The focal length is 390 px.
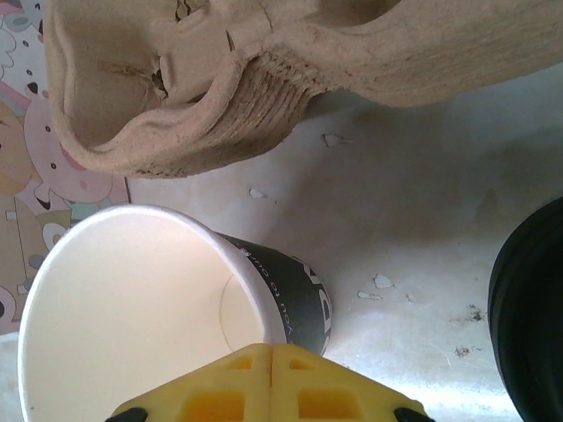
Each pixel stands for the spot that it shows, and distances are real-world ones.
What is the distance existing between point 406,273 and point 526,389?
0.240ft

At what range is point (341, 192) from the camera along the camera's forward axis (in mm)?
193

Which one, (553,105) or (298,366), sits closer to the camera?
(298,366)

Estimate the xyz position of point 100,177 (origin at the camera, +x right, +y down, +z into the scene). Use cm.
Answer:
(-11.6, -2.1, 24.8)

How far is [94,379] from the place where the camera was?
13.3 centimetres

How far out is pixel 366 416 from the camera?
0.062 metres

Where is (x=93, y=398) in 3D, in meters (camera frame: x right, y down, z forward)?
(-0.064, 0.064, 0.130)

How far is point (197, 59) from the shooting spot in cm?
17.8

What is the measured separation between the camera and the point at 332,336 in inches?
7.56

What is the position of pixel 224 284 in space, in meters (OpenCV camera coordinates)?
(-0.026, 0.033, 0.175)

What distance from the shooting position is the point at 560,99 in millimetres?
151

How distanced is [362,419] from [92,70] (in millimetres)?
169

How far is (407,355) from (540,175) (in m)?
0.093

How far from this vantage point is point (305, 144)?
7.97 inches

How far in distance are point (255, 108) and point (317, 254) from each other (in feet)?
0.297

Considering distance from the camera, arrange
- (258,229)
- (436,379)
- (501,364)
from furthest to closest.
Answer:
1. (258,229)
2. (436,379)
3. (501,364)

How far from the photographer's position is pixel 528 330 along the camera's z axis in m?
0.107

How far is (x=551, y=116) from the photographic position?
0.152 meters

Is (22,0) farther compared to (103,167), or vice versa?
(22,0)

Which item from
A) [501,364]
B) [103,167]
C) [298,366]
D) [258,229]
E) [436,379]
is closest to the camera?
[298,366]

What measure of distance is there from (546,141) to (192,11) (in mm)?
161

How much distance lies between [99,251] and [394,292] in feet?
0.412

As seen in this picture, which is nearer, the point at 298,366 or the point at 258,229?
the point at 298,366
